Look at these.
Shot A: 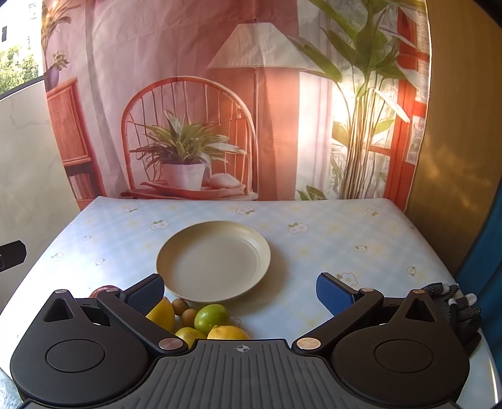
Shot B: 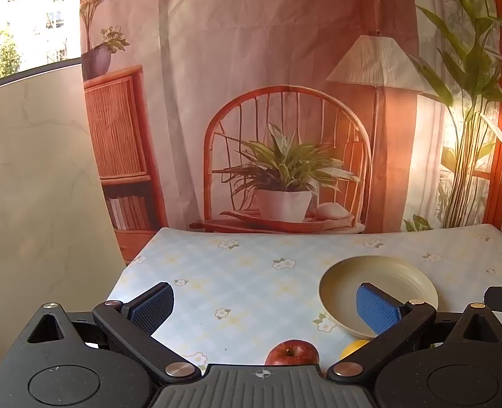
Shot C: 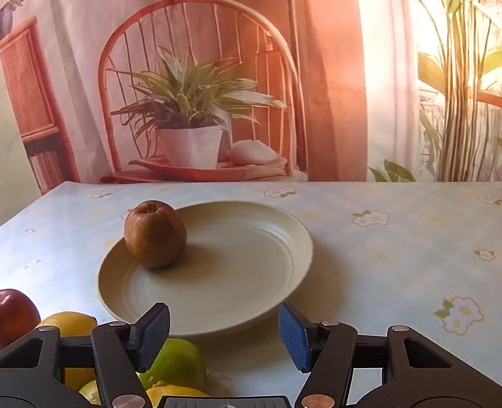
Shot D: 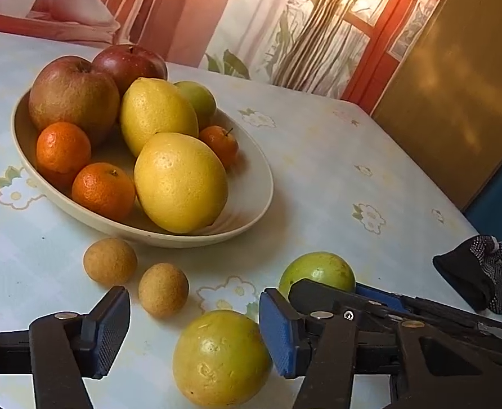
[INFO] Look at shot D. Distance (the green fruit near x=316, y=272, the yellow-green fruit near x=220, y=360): 8.6 cm.
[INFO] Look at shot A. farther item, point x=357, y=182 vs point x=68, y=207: Point x=68, y=207.
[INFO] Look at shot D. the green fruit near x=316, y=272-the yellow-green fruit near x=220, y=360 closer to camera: The yellow-green fruit.
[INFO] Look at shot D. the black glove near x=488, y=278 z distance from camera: 37.8 cm.
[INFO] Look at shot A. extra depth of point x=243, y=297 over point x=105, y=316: 27.3 cm.
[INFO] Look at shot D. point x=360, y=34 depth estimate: 68.8 cm.
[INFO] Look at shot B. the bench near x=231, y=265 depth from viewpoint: 52.9 cm.
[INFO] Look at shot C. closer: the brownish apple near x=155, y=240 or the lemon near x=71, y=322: The lemon.
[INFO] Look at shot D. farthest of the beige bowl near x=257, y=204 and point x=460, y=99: Point x=460, y=99.
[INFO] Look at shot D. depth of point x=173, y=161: 23.2 cm.
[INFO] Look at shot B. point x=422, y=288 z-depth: 38.9 cm.
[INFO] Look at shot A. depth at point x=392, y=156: 55.7 cm.
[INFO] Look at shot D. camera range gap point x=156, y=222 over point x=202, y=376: 7.4 cm.
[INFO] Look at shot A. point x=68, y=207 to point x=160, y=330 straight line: 119.6 cm.
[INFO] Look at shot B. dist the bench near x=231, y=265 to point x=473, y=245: 54.4 cm.
